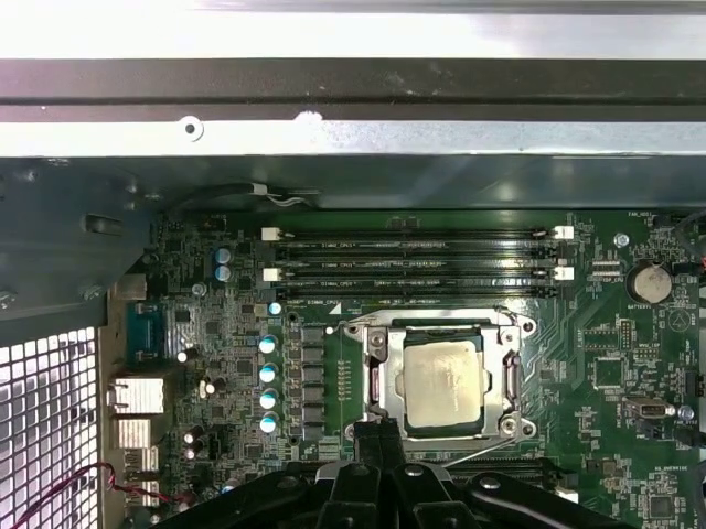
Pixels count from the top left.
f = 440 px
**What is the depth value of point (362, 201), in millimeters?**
about 213 millimeters

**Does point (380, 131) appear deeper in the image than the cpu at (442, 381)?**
no

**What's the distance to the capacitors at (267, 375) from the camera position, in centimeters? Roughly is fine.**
about 22 centimeters

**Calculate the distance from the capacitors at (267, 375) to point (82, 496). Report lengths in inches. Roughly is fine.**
about 4 inches

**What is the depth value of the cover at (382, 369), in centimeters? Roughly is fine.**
about 23 centimeters

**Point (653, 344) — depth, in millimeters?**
about 237 millimeters

